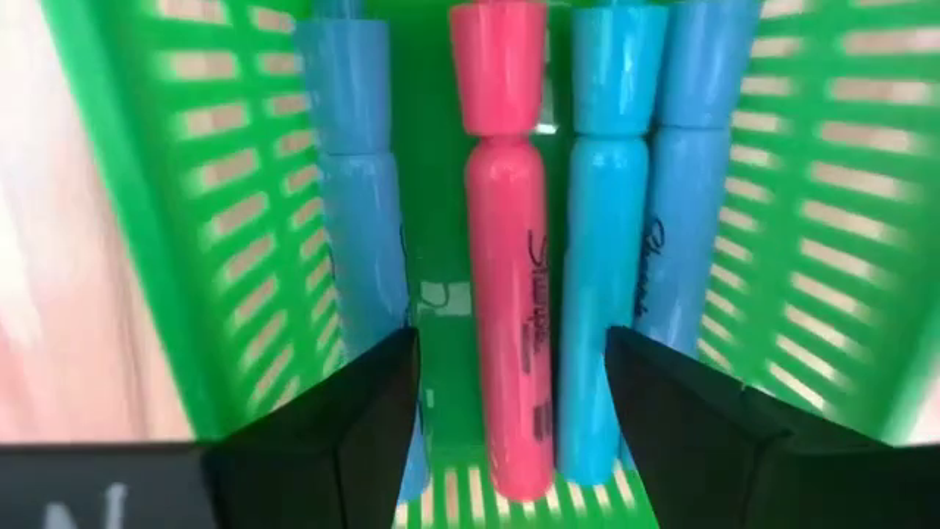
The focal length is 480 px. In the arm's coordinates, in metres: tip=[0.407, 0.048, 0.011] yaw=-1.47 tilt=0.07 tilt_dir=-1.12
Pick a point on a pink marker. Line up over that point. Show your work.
Pink marker: pixel (505, 279)
Going straight down, the gripper lands at: (516, 347)
Error right in the picture ≈ -0.002 m
Error up in the picture ≈ 0.017 m
Picture right, in the arm's axes = (cos(yaw), sin(yaw)) = (cos(-1.47), sin(-1.47)) = (0.101, -0.995)
Picture up, in the arm's axes = (-sin(yaw), cos(yaw)) = (0.995, 0.101)
Move = error right · picture right + error up · picture up = -0.002 · (0.101, -0.995) + 0.017 · (0.995, 0.101) = (0.017, 0.004) m
New position = tip + move = (0.407, 0.048) + (0.017, 0.004) = (0.424, 0.052) m
Distance to move = √(0.017² + 0.004²) = 0.017 m
Lined up before moving (within 0.02 m)? 0.017 < 0.02, so yes
